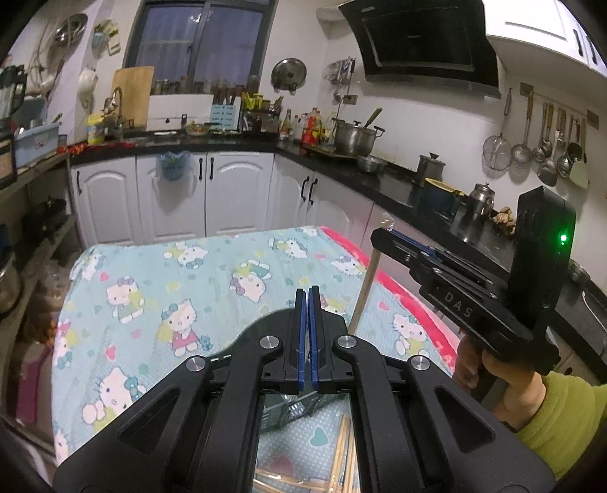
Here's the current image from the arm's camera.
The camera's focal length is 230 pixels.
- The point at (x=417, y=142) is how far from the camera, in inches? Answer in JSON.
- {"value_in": 43.3}
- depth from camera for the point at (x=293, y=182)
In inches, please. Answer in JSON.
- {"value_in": 47.1}
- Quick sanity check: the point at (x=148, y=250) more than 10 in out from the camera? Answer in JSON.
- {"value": true}
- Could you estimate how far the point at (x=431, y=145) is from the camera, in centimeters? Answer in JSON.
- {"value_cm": 102.6}
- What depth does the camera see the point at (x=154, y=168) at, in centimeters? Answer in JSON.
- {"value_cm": 102.2}
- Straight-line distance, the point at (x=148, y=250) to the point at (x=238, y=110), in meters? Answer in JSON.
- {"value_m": 1.467}
